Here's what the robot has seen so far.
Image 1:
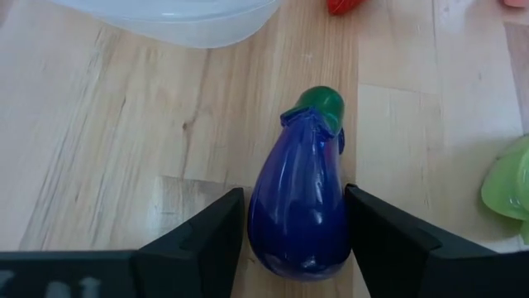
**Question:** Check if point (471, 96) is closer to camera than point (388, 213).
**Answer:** No.

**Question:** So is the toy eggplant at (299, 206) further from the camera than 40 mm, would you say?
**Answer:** Yes.

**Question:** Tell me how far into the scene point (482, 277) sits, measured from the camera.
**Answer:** 43 mm.

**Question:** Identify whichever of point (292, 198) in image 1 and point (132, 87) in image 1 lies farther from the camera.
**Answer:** Point (132, 87) in image 1.

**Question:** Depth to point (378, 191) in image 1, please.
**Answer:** 121 mm.

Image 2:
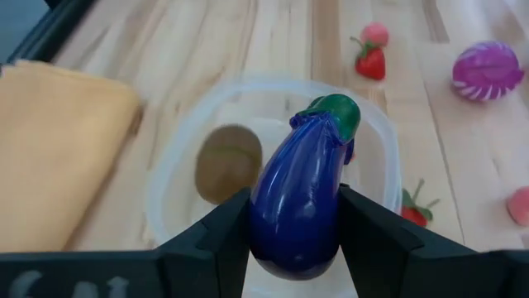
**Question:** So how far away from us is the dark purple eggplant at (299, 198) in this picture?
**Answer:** 82 mm.

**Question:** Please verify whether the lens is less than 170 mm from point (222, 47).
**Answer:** No.

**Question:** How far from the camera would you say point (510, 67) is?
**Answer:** 241 mm.

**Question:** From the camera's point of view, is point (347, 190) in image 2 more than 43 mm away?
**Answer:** Yes.

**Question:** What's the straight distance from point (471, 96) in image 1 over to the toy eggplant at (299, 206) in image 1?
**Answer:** 121 mm.

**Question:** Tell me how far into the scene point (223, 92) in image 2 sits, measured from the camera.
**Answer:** 238 mm.

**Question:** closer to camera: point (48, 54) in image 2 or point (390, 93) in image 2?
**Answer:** Point (390, 93) in image 2.

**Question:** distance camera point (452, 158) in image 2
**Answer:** 243 mm.

